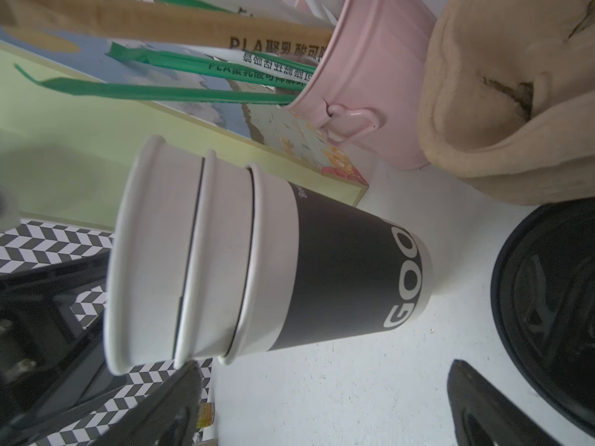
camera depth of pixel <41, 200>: 18 centimeters
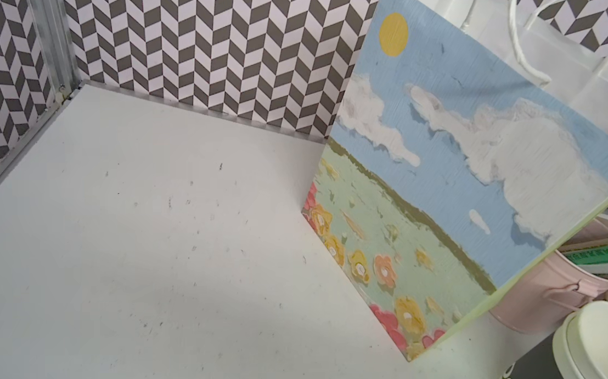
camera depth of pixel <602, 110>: 31 centimeters
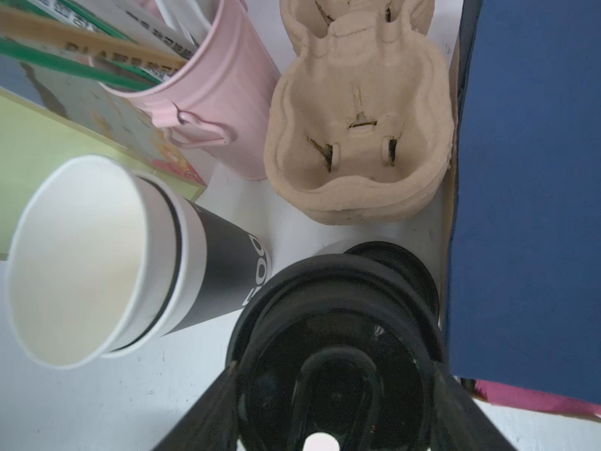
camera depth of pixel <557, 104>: 12 centimeters
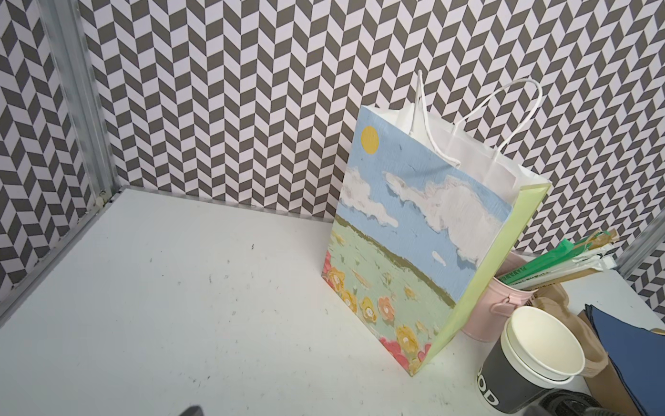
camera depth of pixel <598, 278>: 70 centimeters
